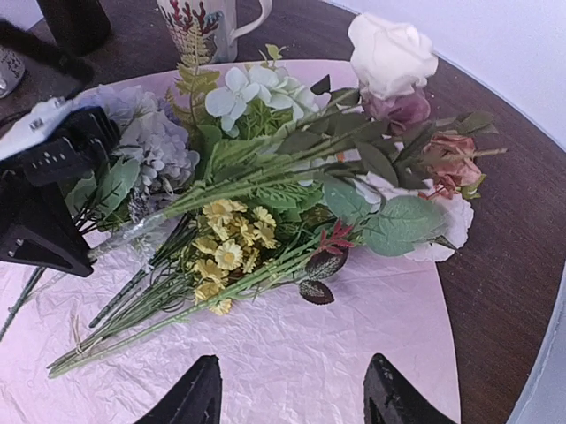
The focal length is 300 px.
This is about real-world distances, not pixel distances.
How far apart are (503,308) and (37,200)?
409 millimetres

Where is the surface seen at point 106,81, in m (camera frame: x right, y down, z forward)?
(-0.257, -0.182, 0.346)

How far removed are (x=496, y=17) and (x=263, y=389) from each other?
0.53 m

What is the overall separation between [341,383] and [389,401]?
7.00 inches

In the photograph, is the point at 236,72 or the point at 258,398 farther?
the point at 258,398

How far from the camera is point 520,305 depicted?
244mm

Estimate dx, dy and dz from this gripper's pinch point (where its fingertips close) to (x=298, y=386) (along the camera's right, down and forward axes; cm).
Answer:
(0.7, 9.0, 12.5)

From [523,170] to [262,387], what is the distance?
1.302 feet

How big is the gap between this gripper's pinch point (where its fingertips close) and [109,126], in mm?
137

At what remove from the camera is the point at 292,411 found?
20.6 cm

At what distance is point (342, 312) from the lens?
244 millimetres

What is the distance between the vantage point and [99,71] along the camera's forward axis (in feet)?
1.17

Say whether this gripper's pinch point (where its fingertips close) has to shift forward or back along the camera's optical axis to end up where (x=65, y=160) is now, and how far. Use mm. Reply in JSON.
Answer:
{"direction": "forward", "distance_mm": 19}

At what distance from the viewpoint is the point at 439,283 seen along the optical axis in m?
0.25

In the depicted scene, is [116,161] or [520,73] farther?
[520,73]

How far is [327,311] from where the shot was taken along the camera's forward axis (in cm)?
24.5

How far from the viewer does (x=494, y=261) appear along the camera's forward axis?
0.860 ft

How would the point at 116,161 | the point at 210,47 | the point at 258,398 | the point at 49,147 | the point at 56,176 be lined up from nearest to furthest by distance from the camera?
the point at 49,147 < the point at 56,176 < the point at 116,161 < the point at 258,398 < the point at 210,47

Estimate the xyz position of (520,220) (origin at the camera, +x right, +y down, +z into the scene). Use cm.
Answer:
(27.5, 1.2, 28.0)

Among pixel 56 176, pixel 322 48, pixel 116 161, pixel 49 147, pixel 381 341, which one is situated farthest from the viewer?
pixel 322 48

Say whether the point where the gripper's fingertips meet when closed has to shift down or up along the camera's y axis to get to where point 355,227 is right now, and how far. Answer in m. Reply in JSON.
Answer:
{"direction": "up", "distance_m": 0.041}

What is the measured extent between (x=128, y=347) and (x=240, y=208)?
0.17 m

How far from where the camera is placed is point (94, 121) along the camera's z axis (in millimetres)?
116

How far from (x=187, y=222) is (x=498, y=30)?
47.2 cm

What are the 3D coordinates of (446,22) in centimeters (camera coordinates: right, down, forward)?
(24.0, -28.4, 34.8)

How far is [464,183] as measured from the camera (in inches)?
8.89

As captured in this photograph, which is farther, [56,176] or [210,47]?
[210,47]
